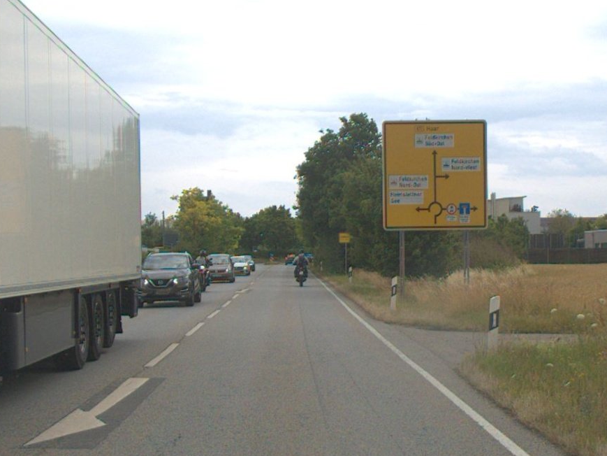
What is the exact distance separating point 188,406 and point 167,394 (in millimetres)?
946

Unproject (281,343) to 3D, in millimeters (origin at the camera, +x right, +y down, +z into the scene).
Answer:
(-378, 1891, 19271)

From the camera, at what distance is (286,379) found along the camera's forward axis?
13721mm

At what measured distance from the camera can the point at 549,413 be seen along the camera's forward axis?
10235mm

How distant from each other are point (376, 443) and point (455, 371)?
19.5 ft

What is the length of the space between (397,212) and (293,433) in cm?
2846

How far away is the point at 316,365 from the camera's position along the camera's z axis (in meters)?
15.5

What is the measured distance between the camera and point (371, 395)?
1227 cm

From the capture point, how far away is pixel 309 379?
13748 mm

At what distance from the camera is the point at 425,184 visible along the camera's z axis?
3784 centimetres

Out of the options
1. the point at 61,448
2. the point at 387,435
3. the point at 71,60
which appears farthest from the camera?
the point at 71,60

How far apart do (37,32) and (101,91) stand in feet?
14.2

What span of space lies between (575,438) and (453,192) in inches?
1142

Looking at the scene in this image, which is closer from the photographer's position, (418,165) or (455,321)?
(455,321)

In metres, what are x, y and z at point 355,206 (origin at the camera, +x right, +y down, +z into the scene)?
(2.28, -0.89, 49.45)

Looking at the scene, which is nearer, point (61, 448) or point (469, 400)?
point (61, 448)

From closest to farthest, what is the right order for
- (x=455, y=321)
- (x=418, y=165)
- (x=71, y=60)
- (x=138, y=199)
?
(x=71, y=60)
(x=138, y=199)
(x=455, y=321)
(x=418, y=165)

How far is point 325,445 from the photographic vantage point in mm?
8942

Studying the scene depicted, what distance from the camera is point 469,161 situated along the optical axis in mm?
37885

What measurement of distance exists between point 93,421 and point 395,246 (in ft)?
109

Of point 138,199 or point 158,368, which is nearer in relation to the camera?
point 158,368

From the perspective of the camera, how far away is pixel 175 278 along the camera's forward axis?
34.6 metres

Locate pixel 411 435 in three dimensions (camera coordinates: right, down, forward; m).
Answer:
(0.93, 1.69, 9.64)
